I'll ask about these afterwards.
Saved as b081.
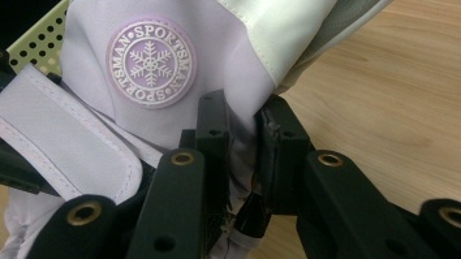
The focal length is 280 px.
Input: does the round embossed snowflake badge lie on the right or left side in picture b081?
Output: Left.
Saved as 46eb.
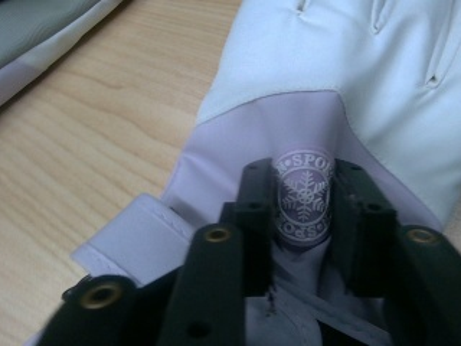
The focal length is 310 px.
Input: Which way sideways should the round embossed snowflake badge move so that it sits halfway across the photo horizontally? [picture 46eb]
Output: Left.
